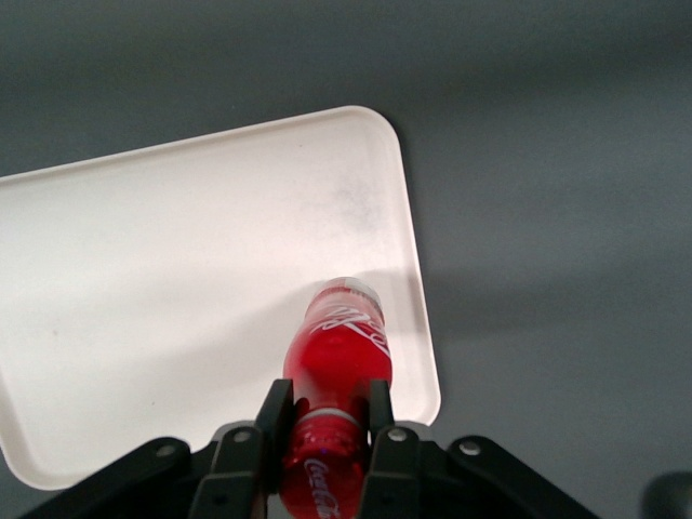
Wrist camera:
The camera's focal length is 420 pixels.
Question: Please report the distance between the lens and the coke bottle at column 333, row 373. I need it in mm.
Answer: That's 168 millimeters.

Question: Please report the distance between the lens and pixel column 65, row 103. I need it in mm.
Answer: That's 308 millimeters.

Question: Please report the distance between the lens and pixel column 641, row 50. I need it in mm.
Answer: That's 294 millimeters.

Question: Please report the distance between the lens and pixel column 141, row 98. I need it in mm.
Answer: That's 307 millimeters.

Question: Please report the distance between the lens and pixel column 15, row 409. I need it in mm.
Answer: That's 357 millimeters.

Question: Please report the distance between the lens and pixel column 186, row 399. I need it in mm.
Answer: That's 351 millimeters.

